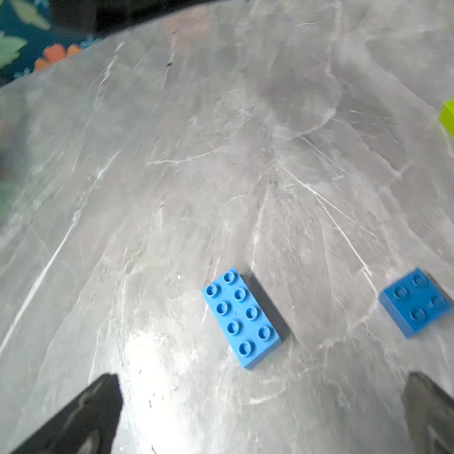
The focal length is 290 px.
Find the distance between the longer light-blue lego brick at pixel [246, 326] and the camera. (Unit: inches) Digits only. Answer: 8.3
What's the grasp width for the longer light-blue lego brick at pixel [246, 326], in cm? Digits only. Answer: 3.1
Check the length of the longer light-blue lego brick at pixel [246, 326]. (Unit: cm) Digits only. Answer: 6.4
